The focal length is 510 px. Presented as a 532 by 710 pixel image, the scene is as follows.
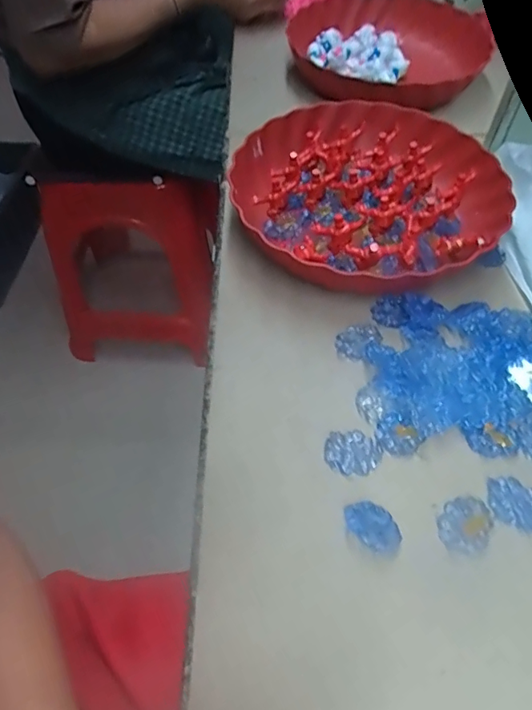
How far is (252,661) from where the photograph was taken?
0.29 meters

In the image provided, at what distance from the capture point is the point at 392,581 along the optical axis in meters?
0.31

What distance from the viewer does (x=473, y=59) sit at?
629 millimetres

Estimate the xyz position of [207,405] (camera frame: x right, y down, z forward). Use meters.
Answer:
(-0.044, 0.037, 0.375)

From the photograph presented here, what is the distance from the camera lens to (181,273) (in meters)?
1.10

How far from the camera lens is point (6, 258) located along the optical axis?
4.339 ft

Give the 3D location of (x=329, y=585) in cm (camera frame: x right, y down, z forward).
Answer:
(3.9, 14.0, 30.7)

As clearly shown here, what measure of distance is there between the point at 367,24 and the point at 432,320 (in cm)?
48.8

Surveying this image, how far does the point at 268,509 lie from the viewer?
1.090ft

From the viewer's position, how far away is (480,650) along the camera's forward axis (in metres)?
0.29

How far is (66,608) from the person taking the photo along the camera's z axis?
0.40 m

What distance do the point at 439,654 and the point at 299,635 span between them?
0.262 ft

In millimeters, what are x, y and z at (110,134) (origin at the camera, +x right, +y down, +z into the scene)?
(-246, -350, 803)

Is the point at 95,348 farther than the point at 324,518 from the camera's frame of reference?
Yes

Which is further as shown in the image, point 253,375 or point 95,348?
point 95,348

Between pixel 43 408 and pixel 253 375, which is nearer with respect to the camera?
pixel 253 375

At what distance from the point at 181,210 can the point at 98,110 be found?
22.9 centimetres

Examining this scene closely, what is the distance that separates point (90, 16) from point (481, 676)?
29.84 inches

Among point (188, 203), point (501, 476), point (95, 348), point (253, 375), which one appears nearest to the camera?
point (501, 476)

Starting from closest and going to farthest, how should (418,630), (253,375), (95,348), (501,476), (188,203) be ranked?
(418,630)
(501,476)
(253,375)
(188,203)
(95,348)

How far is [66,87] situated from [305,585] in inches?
29.15

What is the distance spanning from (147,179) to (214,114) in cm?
18.5

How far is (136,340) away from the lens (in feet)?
3.98
